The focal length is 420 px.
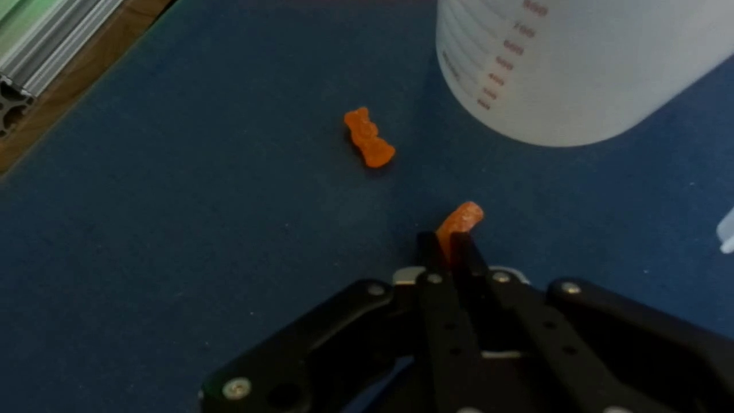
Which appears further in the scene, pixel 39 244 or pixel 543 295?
pixel 39 244

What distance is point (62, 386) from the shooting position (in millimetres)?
161

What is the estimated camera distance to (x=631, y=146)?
191 mm

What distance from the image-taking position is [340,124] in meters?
0.192

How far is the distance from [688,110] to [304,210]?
18.3cm

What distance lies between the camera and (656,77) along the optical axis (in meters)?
0.126

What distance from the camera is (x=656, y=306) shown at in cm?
17.1

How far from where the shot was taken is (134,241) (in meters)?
0.176

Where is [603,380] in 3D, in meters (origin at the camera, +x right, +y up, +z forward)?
(0.043, -0.031, 0.077)

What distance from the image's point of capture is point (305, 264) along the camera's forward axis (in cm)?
17.5

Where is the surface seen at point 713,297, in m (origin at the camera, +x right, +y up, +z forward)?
(0.141, -0.036, 0.173)

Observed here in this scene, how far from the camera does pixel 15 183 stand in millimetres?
182

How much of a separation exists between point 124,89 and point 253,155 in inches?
2.73

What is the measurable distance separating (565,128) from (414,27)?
9.0cm

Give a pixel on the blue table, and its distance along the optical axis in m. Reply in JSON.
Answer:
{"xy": [201, 201], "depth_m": 0.181}

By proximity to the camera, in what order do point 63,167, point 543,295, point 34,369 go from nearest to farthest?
point 543,295, point 34,369, point 63,167

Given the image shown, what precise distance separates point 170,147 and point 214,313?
7.7 cm

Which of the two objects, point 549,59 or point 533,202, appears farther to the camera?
point 533,202
